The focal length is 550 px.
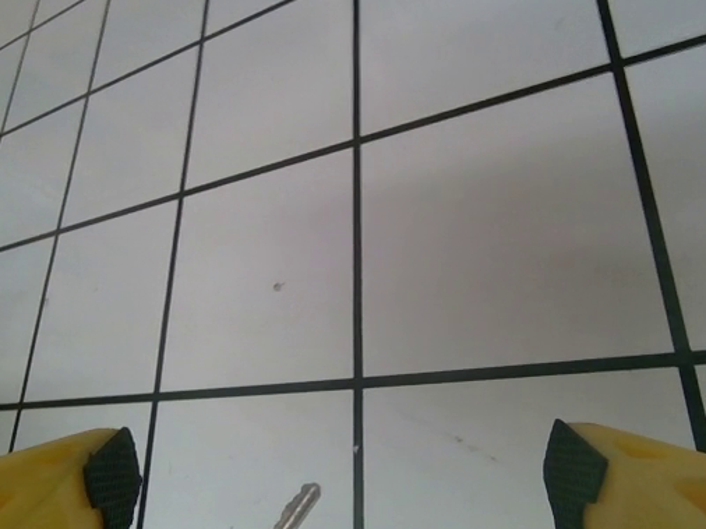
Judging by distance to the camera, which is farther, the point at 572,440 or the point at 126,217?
the point at 126,217

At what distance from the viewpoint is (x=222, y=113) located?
28.1 centimetres

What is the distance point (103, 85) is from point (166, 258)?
6.19 inches

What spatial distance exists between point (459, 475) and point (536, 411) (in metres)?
0.030

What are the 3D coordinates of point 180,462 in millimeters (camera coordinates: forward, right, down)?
(222, -70, 80)

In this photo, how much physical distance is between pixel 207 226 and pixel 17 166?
20.2 centimetres

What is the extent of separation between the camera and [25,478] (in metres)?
0.071

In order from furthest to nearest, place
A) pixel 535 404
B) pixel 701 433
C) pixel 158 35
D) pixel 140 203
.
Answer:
pixel 158 35 → pixel 140 203 → pixel 535 404 → pixel 701 433

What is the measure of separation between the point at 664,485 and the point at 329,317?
0.488 ft

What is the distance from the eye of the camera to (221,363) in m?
0.228

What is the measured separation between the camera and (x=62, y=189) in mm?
331

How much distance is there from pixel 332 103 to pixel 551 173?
0.104 metres

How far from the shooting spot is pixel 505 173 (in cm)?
19.6

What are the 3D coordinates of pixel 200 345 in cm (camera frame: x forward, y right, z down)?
(23.7, -6.6, 3.5)

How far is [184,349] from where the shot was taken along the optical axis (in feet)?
0.789

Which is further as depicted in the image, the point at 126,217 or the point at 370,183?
the point at 126,217

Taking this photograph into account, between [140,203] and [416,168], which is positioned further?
[140,203]

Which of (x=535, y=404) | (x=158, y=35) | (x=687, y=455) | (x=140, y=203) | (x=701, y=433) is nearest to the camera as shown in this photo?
(x=687, y=455)

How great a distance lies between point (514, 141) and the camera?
198mm

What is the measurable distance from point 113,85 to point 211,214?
0.488 ft

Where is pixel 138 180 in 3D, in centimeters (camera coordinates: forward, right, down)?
(29.6, -11.8, -4.6)

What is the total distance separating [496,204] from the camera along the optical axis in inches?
7.63

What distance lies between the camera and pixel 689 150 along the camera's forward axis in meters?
0.170
